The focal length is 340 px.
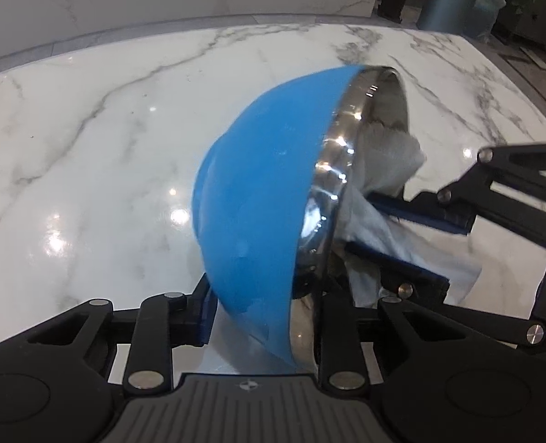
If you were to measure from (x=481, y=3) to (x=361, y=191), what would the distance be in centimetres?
204.2

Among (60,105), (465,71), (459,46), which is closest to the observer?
(60,105)

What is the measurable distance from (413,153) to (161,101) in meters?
0.199

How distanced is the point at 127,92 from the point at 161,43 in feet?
0.296

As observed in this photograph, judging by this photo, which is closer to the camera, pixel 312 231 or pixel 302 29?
pixel 312 231

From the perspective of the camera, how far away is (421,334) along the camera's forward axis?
0.280 ft

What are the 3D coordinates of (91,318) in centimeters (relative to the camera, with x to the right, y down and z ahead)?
(-4.9, 2.8, 8.2)

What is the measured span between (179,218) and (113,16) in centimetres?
117.3

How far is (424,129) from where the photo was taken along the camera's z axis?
0.296 metres

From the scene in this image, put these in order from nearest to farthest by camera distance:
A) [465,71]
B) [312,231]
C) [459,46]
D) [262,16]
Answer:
[312,231] → [465,71] → [459,46] → [262,16]

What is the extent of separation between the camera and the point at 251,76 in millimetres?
293

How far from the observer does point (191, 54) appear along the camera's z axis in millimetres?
301

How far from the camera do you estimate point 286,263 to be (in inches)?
3.44

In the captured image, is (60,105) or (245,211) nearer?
(245,211)

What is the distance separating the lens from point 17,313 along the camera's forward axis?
0.148 m

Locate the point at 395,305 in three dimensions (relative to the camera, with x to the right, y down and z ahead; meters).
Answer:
(0.036, 0.025, 0.095)

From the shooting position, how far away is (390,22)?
141.7 cm

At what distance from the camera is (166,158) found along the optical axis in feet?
0.741

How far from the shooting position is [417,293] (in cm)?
14.7

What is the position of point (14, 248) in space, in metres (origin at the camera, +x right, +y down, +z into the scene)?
(-0.159, 0.020, 0.168)

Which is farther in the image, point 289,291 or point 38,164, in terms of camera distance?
point 38,164

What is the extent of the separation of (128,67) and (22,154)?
132 millimetres

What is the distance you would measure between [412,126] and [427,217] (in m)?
0.174
